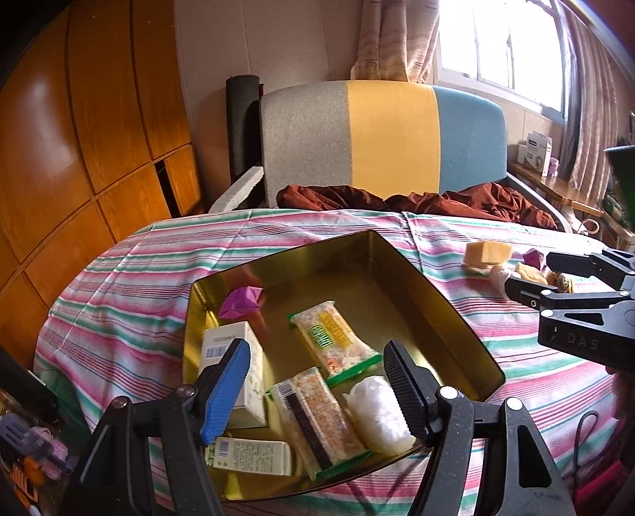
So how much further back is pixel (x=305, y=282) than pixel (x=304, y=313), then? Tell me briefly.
Looks like 2.6in.

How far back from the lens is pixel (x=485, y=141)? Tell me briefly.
29.3in from the camera.

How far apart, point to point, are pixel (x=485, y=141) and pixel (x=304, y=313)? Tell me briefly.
42.7in

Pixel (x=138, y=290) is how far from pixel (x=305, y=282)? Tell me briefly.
Approximately 13.2in.

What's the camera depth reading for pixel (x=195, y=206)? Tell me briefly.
It's 46.4in away.

